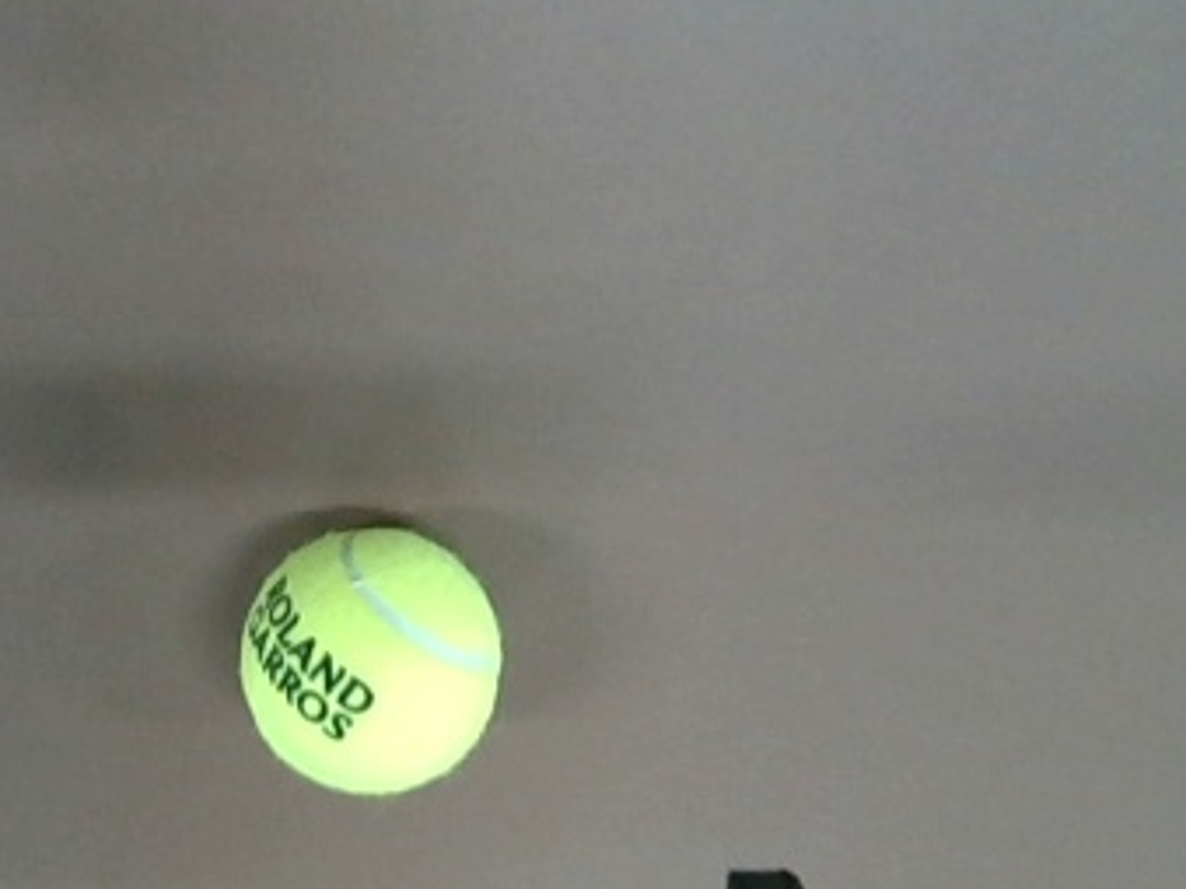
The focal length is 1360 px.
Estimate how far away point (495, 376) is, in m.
0.356
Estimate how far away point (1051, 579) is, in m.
0.377
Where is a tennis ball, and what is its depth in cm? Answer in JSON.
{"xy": [376, 642], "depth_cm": 32.1}
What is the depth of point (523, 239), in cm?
34.3
